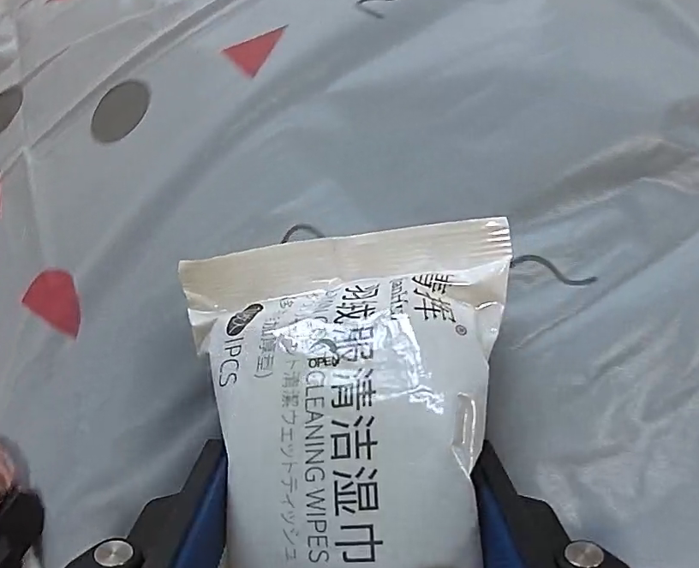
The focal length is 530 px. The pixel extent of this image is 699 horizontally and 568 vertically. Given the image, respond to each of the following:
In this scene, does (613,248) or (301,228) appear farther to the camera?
(301,228)

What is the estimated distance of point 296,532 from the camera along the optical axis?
0.289 feet

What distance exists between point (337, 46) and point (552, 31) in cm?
7.8

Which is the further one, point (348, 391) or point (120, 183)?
point (120, 183)

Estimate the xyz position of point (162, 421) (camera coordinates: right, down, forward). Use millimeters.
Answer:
(-59, 43, 153)

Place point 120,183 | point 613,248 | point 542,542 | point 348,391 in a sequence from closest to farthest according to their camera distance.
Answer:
point 542,542
point 348,391
point 613,248
point 120,183

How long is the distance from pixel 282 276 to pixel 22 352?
5.02 inches

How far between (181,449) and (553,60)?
17.4 centimetres

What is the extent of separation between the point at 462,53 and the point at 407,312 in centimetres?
10.9

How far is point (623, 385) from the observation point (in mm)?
123

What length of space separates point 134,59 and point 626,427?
0.774 ft

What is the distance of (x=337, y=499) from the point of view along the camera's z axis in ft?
0.29

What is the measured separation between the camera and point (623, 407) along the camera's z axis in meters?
0.12

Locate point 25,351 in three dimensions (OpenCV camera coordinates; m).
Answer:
(-0.127, 0.025, 0.177)

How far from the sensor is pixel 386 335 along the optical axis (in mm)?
102

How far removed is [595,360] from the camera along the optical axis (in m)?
0.13

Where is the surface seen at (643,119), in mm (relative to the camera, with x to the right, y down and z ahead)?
(93, -53, 143)

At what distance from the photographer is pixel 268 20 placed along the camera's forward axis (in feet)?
0.64

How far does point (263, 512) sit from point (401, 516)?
0.03 m

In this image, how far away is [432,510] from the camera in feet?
0.28

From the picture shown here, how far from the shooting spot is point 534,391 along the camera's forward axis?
0.13m

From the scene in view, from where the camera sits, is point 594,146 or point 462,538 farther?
point 594,146

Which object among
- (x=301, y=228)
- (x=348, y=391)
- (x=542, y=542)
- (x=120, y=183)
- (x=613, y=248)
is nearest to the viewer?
(x=542, y=542)
